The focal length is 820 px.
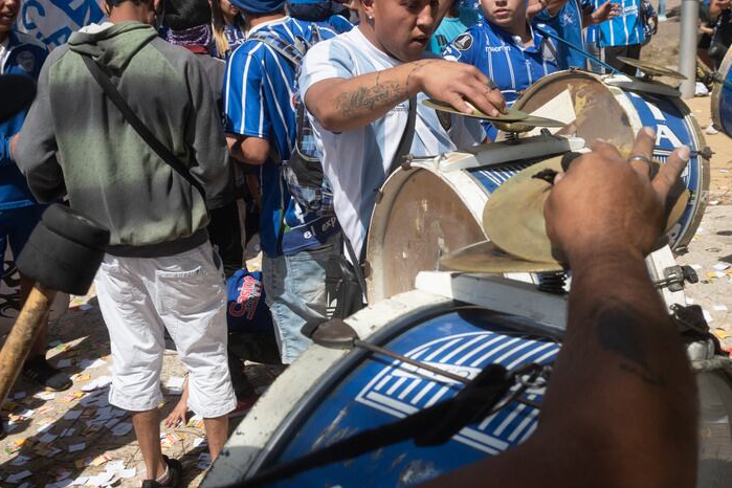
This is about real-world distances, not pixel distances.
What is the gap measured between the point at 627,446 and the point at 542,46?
4.38 meters

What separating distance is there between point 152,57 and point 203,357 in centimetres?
127

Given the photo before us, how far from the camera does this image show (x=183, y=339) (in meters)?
3.47

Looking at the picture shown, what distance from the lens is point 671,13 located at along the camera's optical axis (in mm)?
17163

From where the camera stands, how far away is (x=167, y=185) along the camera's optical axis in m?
3.23

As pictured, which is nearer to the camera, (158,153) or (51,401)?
(158,153)

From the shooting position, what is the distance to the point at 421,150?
297 centimetres

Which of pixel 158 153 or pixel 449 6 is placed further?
pixel 449 6

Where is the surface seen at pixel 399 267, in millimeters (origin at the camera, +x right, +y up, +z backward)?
(118, -82, -2901)

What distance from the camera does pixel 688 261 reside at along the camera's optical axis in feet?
18.3

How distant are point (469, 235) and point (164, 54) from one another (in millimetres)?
1490

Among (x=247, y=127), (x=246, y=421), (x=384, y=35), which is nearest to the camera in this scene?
(x=246, y=421)

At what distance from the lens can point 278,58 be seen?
11.6ft

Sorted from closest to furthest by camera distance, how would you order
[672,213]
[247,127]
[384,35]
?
[672,213] < [384,35] < [247,127]

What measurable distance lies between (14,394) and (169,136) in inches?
92.6

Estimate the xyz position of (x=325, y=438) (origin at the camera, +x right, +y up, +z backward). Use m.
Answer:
(-0.08, -0.37, -1.56)

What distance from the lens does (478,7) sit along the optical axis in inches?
220

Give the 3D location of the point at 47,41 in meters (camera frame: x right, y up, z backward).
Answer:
(-1.83, 1.17, -4.68)

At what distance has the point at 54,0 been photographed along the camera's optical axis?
463 centimetres

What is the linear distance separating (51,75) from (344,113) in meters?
1.33

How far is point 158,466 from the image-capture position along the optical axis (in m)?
3.67

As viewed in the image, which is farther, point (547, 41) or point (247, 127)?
point (547, 41)

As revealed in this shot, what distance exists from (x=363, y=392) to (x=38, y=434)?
3236mm
